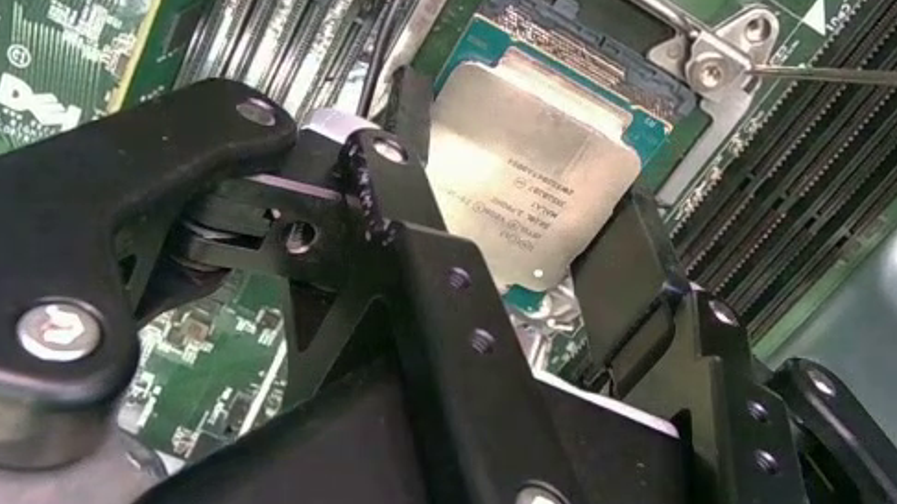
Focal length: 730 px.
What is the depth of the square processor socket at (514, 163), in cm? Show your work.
True size ≈ 4.2 cm
Opposite edges: (433, 105), (602, 226)
Apparent size = √((602 − 433)² + (226 − 105)²) = 208 px
Depth = focal length × true size / apparent size = 730 × 4.2 / 208 = 14.7 cm
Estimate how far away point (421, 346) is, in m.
0.075
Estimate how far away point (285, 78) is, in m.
0.164
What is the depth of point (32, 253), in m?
0.065
